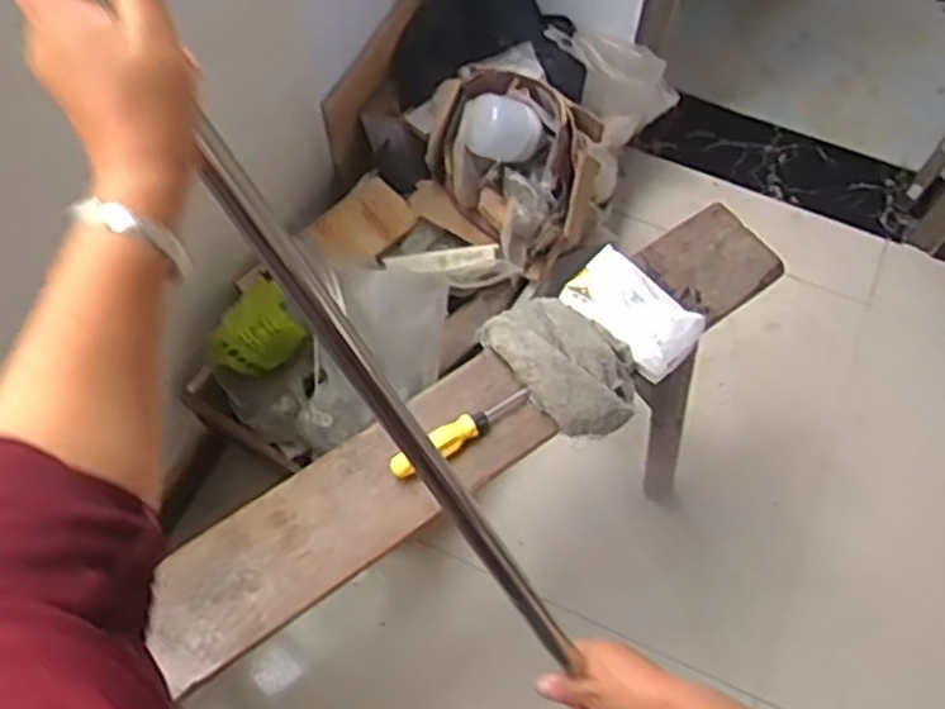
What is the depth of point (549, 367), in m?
0.95
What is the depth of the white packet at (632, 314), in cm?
95.5
